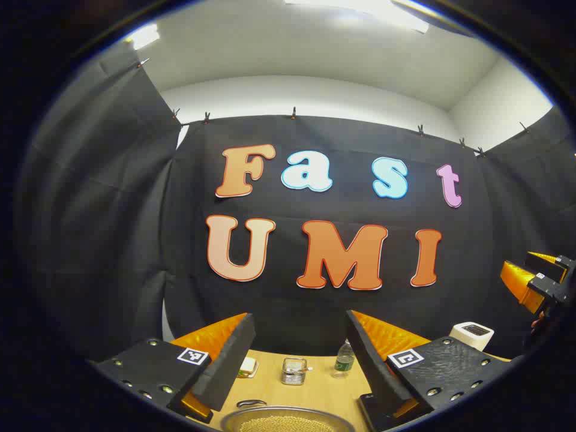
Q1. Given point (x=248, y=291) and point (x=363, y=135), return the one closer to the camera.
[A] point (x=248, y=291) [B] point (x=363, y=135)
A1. A

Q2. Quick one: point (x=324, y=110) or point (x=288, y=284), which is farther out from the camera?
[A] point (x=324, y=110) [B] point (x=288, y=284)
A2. A

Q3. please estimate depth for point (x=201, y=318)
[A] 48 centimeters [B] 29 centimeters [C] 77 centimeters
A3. C

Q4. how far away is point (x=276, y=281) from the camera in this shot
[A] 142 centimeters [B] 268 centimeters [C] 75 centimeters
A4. C

